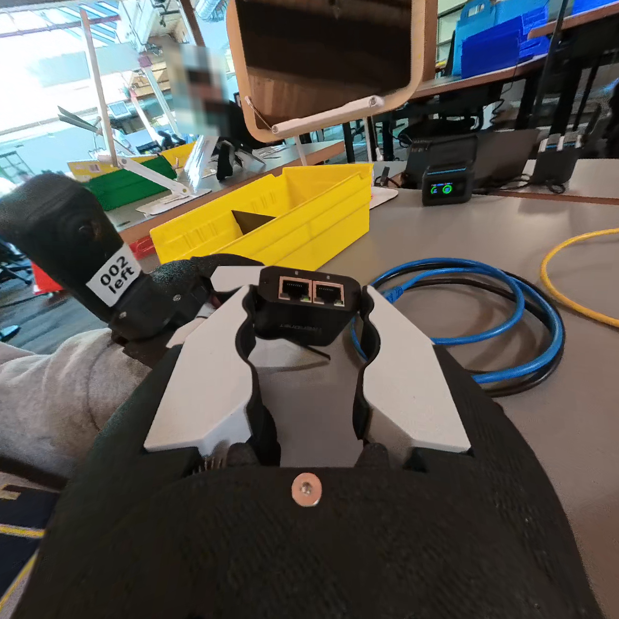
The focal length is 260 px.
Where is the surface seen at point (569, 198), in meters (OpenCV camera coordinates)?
(0.367, -0.156, 0.366)

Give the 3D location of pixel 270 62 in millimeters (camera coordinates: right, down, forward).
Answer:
(-70, -452, 475)

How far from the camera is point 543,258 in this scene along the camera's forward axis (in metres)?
0.265

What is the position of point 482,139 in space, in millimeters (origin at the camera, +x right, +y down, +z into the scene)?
(327, -322, 492)

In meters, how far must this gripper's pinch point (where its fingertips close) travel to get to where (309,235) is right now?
0.213

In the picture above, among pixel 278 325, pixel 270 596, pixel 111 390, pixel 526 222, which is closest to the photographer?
pixel 270 596

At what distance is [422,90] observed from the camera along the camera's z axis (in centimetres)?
156.1

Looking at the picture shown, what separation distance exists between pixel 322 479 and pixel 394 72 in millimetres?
567

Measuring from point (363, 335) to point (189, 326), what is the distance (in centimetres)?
11.7

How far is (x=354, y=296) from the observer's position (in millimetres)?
132

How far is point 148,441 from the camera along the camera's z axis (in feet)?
0.204

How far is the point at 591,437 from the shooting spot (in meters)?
0.156

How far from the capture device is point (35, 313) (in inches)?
96.52

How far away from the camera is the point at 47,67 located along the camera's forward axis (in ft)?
13.297

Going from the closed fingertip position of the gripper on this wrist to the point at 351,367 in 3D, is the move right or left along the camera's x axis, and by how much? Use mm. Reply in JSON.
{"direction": "right", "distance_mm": 39}

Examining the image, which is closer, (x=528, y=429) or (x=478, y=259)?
(x=528, y=429)

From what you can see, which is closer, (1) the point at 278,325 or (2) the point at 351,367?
(1) the point at 278,325

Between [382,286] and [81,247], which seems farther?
[382,286]

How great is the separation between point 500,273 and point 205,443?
29.7 cm

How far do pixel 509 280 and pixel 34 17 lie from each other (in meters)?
6.919

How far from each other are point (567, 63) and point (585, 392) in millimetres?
1930

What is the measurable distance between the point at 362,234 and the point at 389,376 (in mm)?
381

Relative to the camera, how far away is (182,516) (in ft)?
0.153

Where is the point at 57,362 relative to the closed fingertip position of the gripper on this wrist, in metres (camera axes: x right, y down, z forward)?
(-0.211, 0.057, 0.065)

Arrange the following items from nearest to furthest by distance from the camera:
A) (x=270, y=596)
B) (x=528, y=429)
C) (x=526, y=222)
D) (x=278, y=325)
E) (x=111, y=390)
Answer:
(x=270, y=596)
(x=278, y=325)
(x=528, y=429)
(x=111, y=390)
(x=526, y=222)

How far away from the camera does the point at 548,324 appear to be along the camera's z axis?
21.2 centimetres

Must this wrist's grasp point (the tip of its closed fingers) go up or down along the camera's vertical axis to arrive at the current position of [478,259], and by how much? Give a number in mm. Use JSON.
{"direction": "up", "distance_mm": 47}
